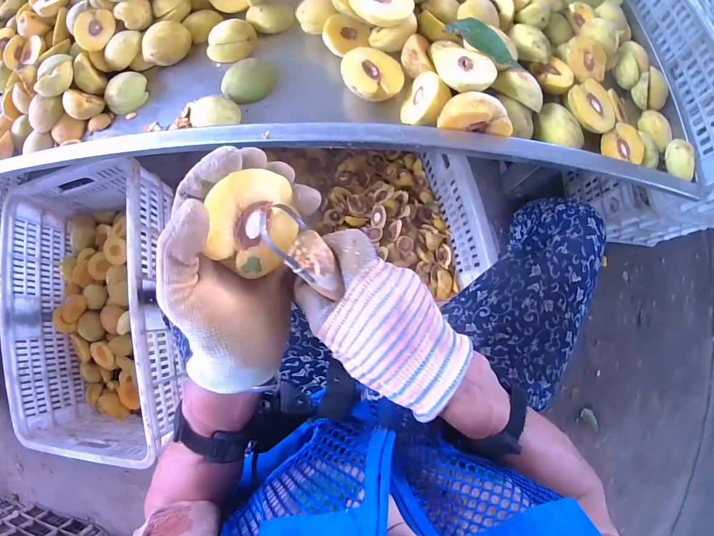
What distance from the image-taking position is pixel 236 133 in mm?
340

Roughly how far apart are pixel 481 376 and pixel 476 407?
20 mm

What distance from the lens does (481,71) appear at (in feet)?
1.070

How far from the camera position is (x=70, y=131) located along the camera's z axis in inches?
14.90

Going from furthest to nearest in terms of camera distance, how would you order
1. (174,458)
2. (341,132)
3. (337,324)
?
(341,132) > (174,458) > (337,324)

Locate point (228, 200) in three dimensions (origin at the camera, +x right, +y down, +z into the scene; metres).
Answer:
(-0.070, -0.038, 0.194)

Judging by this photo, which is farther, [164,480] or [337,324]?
[164,480]

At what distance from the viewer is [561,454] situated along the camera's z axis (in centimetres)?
23.6

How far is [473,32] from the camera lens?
1.119ft

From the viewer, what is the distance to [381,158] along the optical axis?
0.722 metres

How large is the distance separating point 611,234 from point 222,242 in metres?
0.891

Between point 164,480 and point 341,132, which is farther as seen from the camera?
point 341,132

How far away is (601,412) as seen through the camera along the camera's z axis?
759 mm

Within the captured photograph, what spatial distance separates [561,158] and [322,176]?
1.576 feet

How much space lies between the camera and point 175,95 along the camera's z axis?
404 mm

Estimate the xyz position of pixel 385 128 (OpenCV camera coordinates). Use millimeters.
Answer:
(31, -132, 339)

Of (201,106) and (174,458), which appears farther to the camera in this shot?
(201,106)

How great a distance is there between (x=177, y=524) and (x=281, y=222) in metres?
0.232

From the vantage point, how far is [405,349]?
19.9 centimetres

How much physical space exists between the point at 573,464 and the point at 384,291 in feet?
0.745

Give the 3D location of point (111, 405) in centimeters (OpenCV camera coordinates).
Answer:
(-52.3, 30.8, 64.3)

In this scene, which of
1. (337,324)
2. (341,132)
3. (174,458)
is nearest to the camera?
(337,324)

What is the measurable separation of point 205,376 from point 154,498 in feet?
0.514
